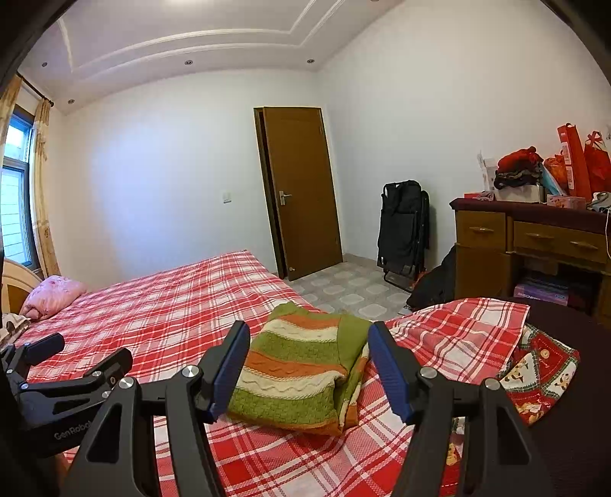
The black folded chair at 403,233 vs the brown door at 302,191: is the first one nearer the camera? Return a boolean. true
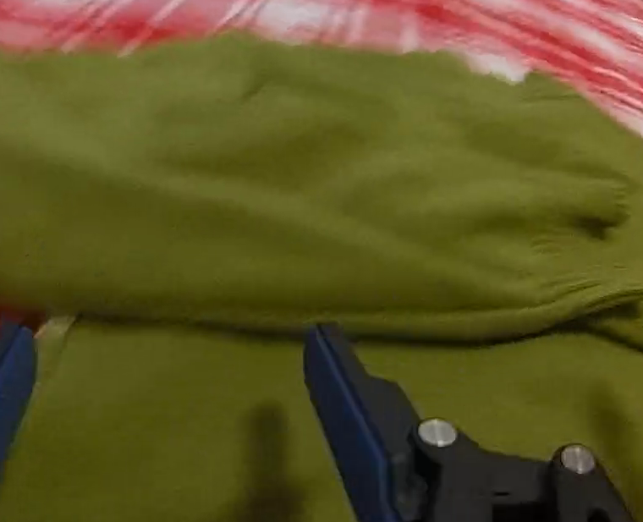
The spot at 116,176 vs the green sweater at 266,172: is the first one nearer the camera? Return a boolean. true
